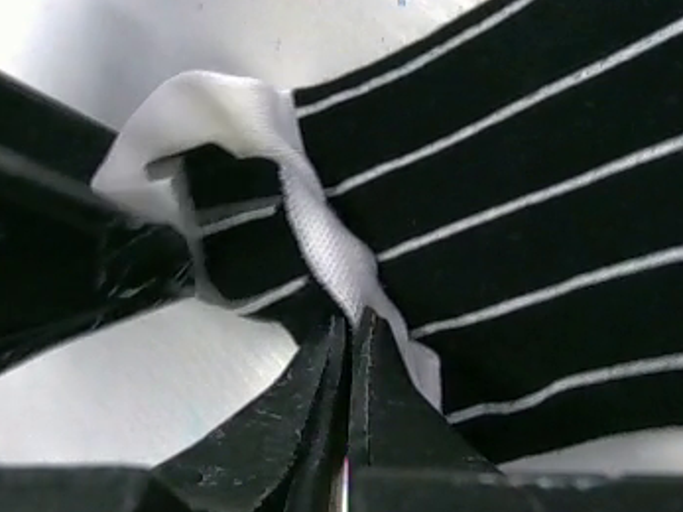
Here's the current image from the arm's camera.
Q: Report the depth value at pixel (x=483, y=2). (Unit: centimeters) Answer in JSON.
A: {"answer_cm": 13.9}
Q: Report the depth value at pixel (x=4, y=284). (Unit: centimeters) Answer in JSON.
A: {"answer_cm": 13.0}
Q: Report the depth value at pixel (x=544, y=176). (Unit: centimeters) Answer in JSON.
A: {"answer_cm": 13.4}
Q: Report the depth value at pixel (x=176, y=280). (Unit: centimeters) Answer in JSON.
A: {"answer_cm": 14.8}
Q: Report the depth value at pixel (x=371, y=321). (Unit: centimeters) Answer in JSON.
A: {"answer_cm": 13.8}
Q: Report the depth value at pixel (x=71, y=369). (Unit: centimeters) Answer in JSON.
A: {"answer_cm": 22.0}
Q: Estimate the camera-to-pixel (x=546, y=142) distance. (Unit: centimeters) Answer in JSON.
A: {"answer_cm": 13.3}
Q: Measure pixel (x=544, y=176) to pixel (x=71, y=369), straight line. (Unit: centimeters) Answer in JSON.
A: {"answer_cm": 14.8}
